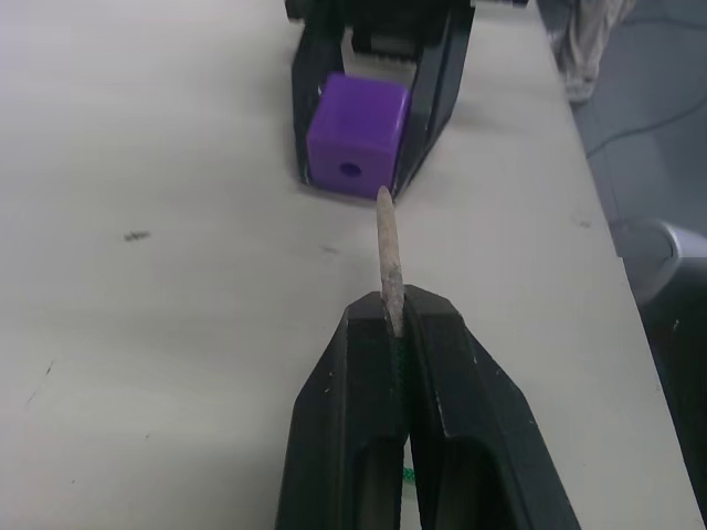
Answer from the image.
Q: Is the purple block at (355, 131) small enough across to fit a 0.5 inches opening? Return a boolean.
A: False
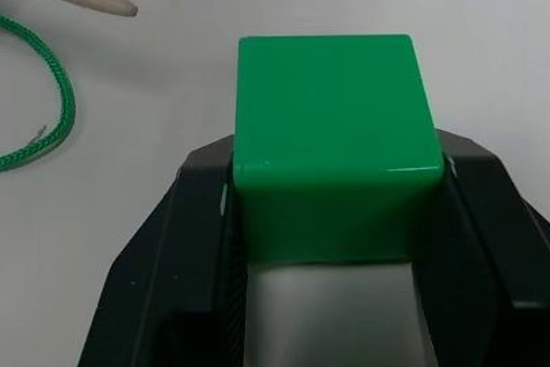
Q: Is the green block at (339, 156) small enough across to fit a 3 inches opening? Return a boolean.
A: True
